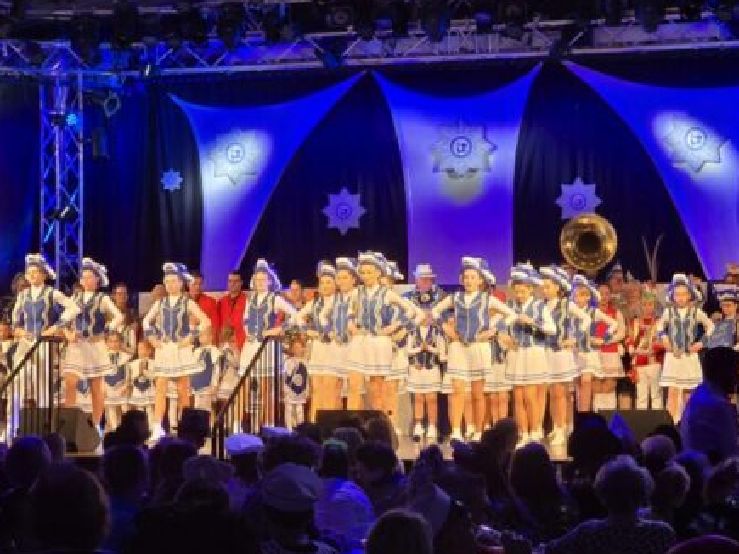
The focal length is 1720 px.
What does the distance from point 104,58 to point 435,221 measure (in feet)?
17.2

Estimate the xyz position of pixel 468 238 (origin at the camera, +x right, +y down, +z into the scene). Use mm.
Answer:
(1346, -522, 23459)

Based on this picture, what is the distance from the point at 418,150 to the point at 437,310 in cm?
456

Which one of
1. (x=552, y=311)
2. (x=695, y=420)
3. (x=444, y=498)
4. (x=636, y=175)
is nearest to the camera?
(x=444, y=498)

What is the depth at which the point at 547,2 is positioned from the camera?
21041mm

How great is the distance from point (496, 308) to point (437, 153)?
4542 mm

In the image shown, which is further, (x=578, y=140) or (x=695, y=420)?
(x=578, y=140)

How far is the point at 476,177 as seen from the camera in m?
23.5

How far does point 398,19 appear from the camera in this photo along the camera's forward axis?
70.6 feet

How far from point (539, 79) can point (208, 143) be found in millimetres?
4835

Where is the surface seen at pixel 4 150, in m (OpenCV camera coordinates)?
(-5.14, -1.78, 24.24)

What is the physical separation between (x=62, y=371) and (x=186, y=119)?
5.96 metres

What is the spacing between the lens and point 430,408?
788 inches

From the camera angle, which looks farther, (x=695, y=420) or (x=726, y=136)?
(x=726, y=136)

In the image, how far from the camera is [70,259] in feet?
77.1

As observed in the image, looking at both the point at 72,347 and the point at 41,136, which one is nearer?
the point at 72,347

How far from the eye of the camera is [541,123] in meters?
23.5

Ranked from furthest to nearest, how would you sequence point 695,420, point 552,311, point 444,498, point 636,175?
point 636,175 → point 552,311 → point 695,420 → point 444,498

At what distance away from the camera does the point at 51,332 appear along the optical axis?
1991 centimetres

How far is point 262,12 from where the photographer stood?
22.4 m

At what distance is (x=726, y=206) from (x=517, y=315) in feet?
14.4

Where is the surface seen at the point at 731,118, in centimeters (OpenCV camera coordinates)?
(472, -207, 2238)

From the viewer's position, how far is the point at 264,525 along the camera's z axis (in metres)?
6.74
